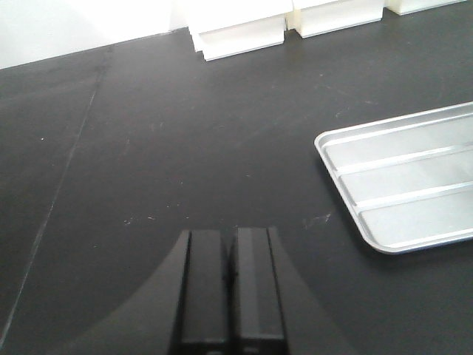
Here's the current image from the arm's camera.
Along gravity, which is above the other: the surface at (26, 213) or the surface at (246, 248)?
The surface at (246, 248).
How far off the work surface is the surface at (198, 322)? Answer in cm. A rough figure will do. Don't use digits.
Fifteen centimetres.
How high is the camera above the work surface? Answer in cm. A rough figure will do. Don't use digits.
Twenty-two centimetres.
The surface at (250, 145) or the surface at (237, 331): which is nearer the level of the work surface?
The surface at (250, 145).
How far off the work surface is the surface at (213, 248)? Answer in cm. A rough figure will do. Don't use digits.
Fourteen centimetres.
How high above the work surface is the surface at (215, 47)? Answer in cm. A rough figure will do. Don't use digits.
Two centimetres.
